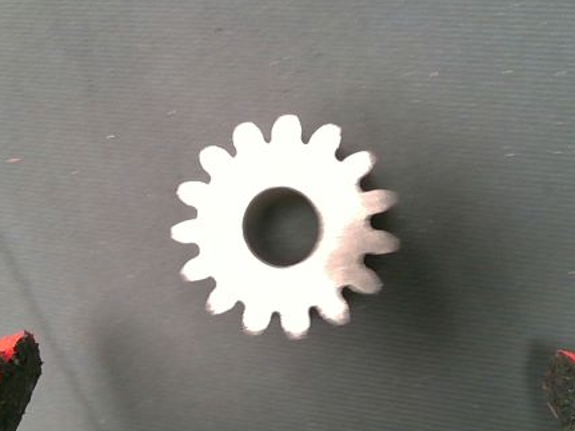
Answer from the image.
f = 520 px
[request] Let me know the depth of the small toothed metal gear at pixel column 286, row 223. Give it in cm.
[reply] 11.8 cm.
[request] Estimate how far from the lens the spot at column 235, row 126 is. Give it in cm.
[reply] 12.2 cm.
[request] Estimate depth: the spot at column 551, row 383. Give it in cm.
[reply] 9.9 cm.
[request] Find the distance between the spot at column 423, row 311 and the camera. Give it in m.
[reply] 0.115 m.
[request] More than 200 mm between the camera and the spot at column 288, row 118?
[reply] Nope.
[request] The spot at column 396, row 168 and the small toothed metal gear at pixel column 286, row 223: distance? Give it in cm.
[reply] 2.7 cm.
